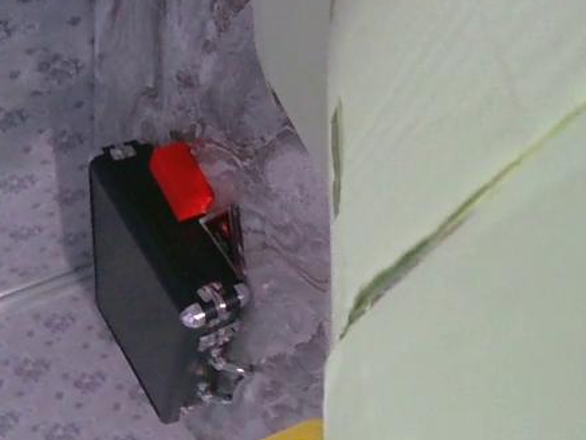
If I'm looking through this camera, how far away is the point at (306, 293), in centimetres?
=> 39.7 centimetres
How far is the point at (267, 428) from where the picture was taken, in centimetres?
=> 55.4 centimetres
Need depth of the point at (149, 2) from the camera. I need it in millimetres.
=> 451 millimetres
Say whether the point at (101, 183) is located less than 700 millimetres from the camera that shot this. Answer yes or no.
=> yes
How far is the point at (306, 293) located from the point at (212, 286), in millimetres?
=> 96 millimetres
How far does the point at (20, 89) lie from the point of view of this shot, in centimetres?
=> 60.1 centimetres
